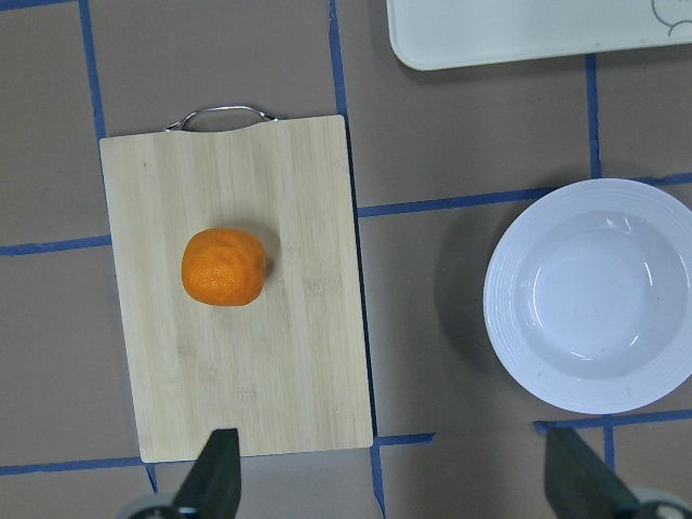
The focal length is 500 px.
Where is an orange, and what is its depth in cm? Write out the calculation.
Pixel: (224, 260)
Edges: (182, 267), (265, 267)
Span in the image = 265 - 182 = 83 px
Physical span ~ 7.2 cm
Distance from the camera = focal length * physical span / span in the image = 500 * 7.2 / 83 = 43.4 cm
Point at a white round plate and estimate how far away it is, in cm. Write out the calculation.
Pixel: (587, 294)
Edges: (587, 181), (587, 412)
Span in the image = 412 - 181 = 231 px
Physical span ~ 22.0 cm
Distance from the camera = focal length * physical span / span in the image = 500 * 22.0 / 231 = 47.6 cm
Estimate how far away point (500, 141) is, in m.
0.48
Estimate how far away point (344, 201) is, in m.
0.49
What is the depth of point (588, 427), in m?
0.51
